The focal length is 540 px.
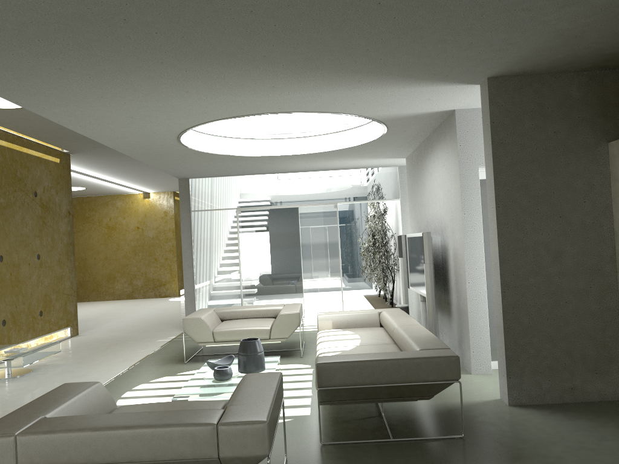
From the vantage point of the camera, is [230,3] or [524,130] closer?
[230,3]

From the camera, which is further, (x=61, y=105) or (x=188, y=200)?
(x=188, y=200)

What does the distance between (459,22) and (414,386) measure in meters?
2.44

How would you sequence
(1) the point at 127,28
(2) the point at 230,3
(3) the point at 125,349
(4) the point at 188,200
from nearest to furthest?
(2) the point at 230,3 < (1) the point at 127,28 < (3) the point at 125,349 < (4) the point at 188,200

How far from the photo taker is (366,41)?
3.47 meters

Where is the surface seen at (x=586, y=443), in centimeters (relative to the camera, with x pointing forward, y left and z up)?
(351, -181, -139)

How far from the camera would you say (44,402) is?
3107mm

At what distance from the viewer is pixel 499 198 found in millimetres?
4409

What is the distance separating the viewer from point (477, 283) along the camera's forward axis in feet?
17.8

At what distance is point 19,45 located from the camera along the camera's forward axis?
10.5 feet

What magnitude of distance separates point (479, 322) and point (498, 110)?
2167mm

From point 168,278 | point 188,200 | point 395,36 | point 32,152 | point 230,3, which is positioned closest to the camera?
point 230,3

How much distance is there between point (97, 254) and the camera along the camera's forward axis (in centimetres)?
1671

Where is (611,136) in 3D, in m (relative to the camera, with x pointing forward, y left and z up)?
(4.40, -2.48, 0.78)

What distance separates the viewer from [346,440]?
3.81m

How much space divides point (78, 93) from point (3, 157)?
14.1 ft

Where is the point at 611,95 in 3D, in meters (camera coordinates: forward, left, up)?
(4.41, -2.48, 1.12)

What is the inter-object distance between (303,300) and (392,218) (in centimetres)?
259

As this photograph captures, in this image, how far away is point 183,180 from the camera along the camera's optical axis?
9.52 m

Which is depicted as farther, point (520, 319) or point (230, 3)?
point (520, 319)

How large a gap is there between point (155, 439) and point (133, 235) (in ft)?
49.0

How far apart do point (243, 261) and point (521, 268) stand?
5.82 metres

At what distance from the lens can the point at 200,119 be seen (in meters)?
5.29
